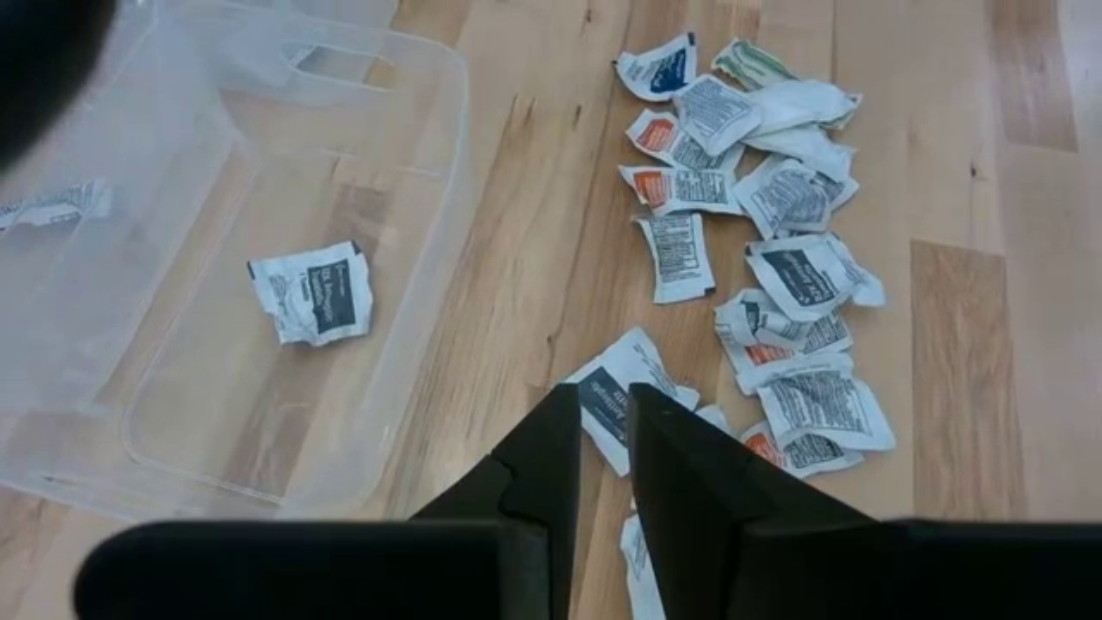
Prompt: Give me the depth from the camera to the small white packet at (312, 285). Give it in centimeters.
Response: 26.5

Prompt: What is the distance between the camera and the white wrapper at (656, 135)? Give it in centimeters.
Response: 30.2

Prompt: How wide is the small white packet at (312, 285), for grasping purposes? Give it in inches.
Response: 1.9

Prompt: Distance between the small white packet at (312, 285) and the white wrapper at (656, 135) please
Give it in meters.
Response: 0.193

